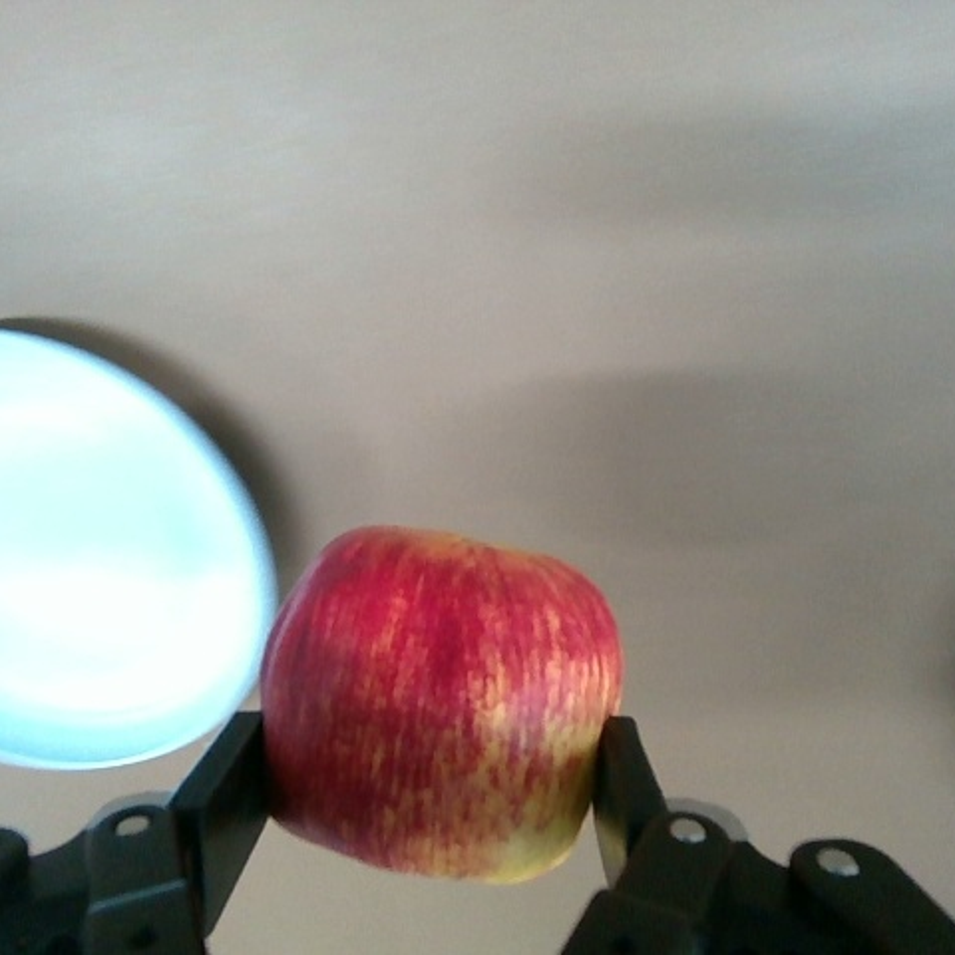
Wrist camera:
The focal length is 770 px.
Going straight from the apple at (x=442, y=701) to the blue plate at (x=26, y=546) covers 0.27 meters.
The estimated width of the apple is 0.06 meters.
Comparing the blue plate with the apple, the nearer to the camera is the apple.
